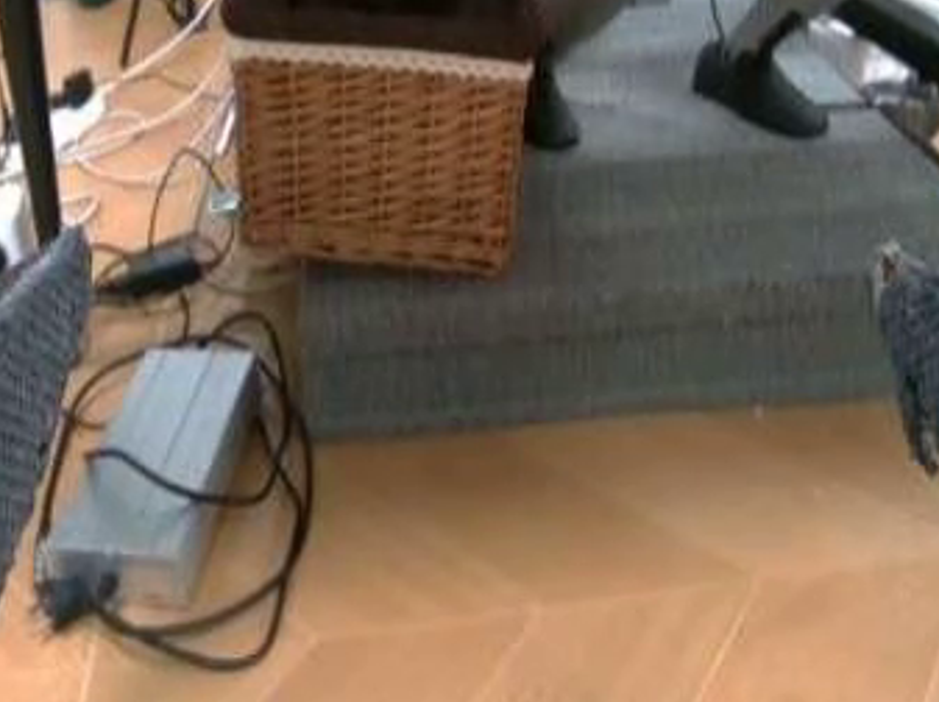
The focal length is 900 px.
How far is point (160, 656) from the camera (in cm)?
79.9
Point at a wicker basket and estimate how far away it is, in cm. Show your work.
Pixel: (380, 151)
Edge pixels: (245, 143), (516, 169)
Size in pixels = sqrt((516 - 245)^2 + (169 - 143)^2) = 272 px
Real size: about 28.4 cm
Depth = focal length * real size / size in pixels = 900 * 28.4 / 272 = 94.0 cm
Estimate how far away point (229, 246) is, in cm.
129.7
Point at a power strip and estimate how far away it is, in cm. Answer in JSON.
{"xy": [140, 536], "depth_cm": 85.0}
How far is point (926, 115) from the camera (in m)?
1.292
